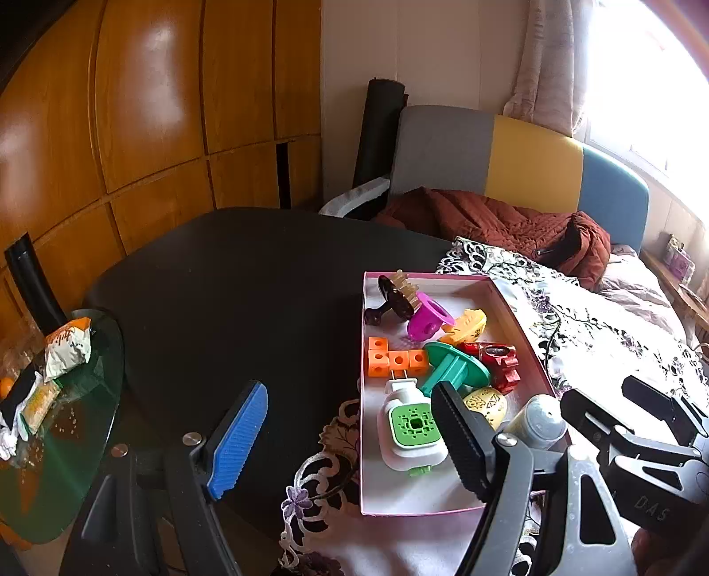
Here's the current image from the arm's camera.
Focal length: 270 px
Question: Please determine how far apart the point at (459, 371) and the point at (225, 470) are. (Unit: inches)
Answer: 8 inches.

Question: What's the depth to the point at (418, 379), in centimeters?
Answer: 26 centimeters.

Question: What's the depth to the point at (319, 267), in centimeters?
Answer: 45 centimeters.

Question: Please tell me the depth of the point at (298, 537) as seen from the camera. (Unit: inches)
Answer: 6 inches.

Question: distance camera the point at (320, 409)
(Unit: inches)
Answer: 10 inches.

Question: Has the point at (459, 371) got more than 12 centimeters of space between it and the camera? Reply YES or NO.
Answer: YES.

